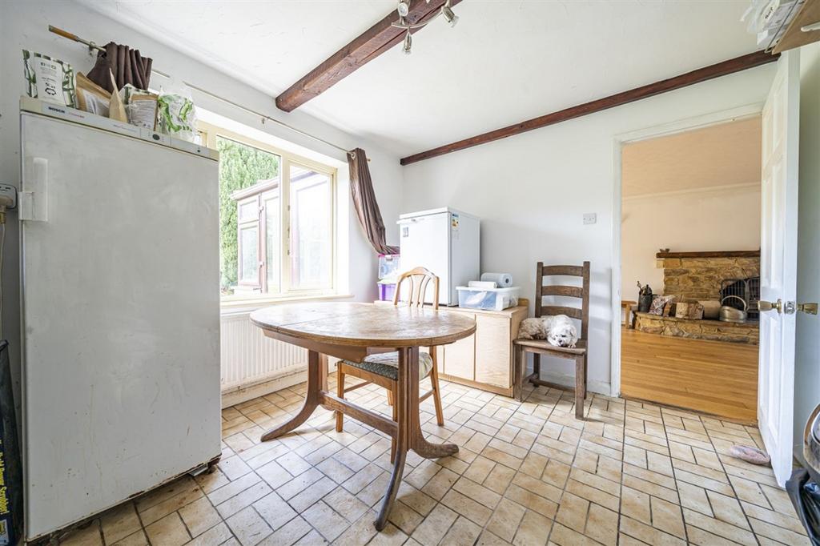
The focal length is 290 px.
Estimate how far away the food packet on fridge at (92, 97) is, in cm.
133.7
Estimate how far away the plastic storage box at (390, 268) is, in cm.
338.1
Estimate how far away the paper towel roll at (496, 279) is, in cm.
277.3
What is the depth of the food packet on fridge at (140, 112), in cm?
139.1
